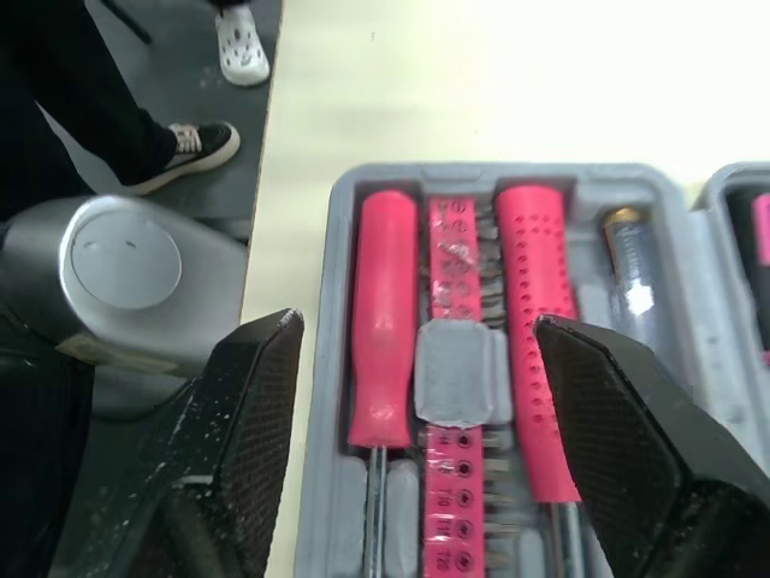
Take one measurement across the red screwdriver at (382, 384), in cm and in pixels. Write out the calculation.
Real size: about 1.6 cm
Edges: (356, 383), (408, 385)
Apparent size = sqrt((408 - 356)^2 + (385 - 383)^2) = 52 px
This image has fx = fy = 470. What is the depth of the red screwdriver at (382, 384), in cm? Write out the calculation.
Depth = focal length * real size / apparent size = 470 * 1.6 / 52 = 14.5 cm
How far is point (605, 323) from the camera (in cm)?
15.0
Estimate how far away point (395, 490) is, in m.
0.132
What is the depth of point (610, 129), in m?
0.192
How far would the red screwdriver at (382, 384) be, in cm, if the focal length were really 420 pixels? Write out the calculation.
Depth = focal length * real size / apparent size = 420 * 1.6 / 52 = 12.9 cm
